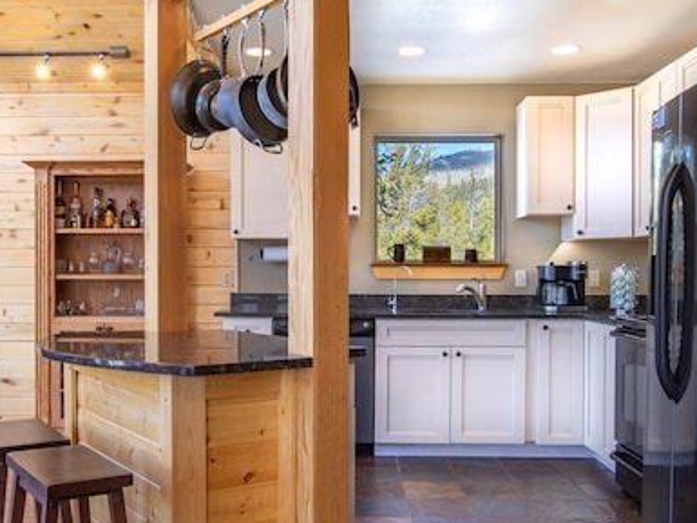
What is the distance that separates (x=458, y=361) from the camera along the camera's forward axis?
13.5 feet

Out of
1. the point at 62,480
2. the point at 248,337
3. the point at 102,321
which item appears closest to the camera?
the point at 62,480

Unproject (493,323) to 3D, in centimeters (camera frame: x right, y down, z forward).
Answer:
(85, 36, 413)

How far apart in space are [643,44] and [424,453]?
267 cm

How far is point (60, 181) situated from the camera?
4.63 metres

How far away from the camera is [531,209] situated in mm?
4469

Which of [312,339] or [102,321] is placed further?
[102,321]

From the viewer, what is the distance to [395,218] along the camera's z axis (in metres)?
4.80

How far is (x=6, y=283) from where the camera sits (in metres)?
4.71

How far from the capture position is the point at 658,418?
259cm

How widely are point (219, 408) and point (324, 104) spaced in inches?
34.4

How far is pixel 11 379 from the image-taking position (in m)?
4.72

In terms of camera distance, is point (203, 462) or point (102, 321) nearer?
point (203, 462)

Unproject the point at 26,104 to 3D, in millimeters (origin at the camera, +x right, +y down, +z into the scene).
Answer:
(-2232, -1090, 4669)

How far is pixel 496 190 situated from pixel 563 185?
50cm

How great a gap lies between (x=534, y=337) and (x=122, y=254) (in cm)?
280

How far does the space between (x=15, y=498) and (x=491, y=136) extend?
12.4 feet

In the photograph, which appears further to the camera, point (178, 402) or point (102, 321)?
point (102, 321)

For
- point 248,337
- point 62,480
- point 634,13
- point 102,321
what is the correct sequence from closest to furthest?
point 62,480
point 248,337
point 634,13
point 102,321

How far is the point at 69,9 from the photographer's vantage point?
4.02 m

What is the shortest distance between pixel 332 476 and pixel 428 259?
9.68 feet

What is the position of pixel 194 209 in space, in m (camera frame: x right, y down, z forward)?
(-1.07, -0.36, 4.73)

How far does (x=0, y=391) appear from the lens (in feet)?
15.5
